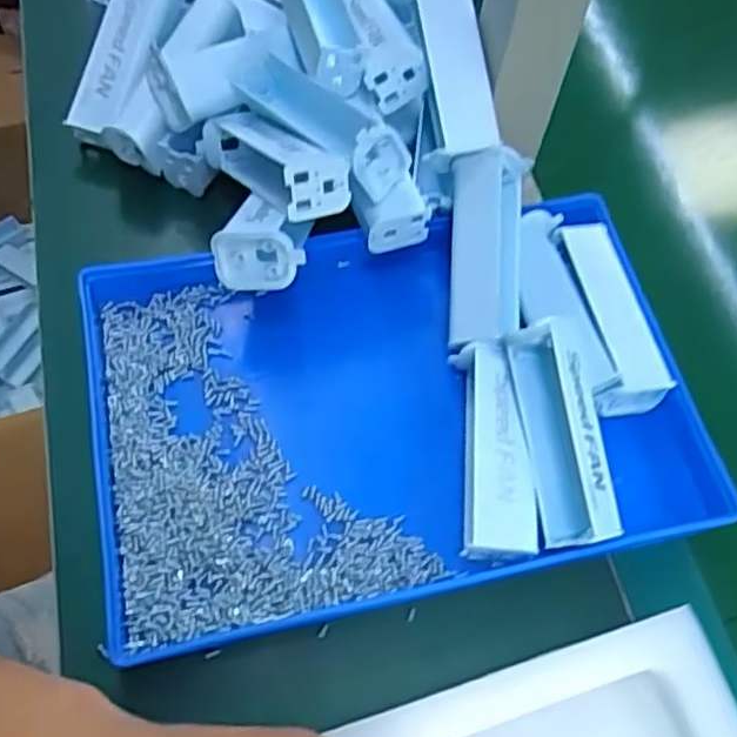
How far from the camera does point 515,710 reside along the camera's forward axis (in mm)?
297

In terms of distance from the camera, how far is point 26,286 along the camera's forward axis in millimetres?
943

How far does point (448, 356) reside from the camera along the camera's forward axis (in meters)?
0.38

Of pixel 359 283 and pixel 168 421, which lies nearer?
pixel 168 421

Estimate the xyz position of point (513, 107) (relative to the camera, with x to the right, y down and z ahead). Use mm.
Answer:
(76, -138, 404)

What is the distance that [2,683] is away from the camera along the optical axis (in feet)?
0.86

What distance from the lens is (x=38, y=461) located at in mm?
721

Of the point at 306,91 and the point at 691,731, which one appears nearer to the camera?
the point at 691,731

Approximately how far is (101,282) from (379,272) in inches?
5.61

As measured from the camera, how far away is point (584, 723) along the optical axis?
12.07 inches

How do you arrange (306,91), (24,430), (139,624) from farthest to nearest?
(24,430) > (306,91) > (139,624)

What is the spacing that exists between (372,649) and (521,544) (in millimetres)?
95

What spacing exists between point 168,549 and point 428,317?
173mm

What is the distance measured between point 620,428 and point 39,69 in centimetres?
85.9

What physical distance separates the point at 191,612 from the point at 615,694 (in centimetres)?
18.1

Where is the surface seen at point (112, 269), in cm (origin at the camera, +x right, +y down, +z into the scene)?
(-12.8, -4.9, 38.7)

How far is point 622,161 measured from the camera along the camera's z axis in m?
0.49

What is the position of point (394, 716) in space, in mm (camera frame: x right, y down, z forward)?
(10, 134, 289)

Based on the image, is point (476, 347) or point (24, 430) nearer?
point (476, 347)

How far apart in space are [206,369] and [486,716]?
0.681ft

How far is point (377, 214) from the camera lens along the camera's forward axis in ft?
1.24

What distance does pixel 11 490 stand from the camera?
0.72 meters

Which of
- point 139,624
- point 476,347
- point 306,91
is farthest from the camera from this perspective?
point 306,91
